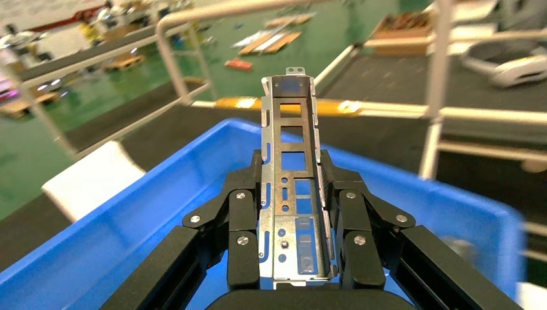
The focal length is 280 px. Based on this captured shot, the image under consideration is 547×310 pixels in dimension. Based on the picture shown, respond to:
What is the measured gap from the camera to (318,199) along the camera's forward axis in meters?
0.15

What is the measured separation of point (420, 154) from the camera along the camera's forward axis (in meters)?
0.42

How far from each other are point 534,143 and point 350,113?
53.1cm

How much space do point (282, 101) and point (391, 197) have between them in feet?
0.61

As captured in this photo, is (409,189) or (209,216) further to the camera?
(409,189)

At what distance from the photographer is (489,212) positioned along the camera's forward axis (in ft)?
0.80

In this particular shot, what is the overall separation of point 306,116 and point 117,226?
0.801 feet

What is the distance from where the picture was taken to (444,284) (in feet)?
0.28

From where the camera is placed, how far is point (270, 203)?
14.7cm

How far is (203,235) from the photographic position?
0.11m

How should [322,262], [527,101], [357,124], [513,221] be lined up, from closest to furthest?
[322,262] < [513,221] < [357,124] < [527,101]

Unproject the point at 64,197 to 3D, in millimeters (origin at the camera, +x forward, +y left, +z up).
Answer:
(398, 300, -55)

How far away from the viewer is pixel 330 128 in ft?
1.69

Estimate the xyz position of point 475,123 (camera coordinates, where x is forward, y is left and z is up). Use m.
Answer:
(0.750, -0.543, 0.096)

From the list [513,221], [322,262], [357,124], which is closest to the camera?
[322,262]

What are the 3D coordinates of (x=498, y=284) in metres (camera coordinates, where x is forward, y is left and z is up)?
(0.204, -0.165, -0.093)

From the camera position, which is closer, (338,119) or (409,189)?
(409,189)

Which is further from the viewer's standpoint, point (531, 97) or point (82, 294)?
point (531, 97)

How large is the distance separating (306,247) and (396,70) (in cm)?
126.2

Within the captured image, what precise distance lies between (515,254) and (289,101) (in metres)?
0.21

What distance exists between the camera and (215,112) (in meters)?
0.66

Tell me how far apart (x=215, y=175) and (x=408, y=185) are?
0.801 feet

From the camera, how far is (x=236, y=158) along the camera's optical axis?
41.4 centimetres
